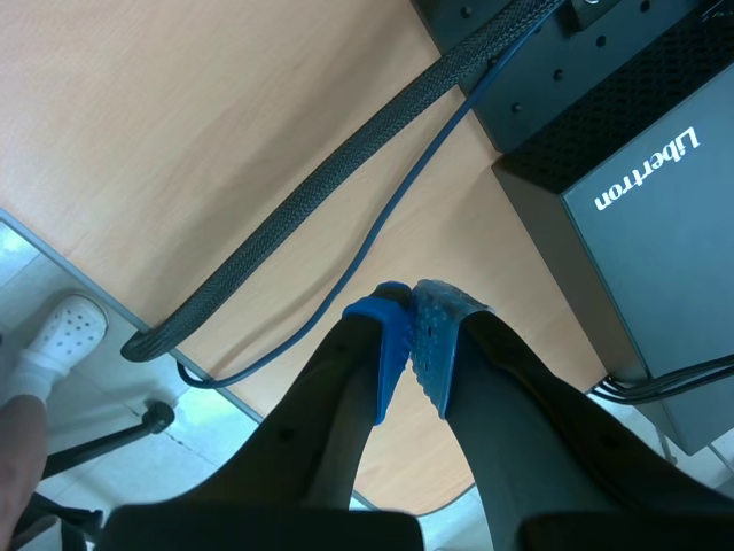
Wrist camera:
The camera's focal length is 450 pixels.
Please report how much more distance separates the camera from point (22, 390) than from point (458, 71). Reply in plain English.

About 63.6 cm further away.

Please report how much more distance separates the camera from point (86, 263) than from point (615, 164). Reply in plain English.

About 4.2 cm further away.

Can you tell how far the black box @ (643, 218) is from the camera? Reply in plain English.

The black box @ (643, 218) sits about 23.0 cm away.

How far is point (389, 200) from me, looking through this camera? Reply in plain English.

Maybe 27.8 cm.

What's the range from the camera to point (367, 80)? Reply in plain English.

Point (367, 80) sits about 24.8 cm away.

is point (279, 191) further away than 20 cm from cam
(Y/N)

Y

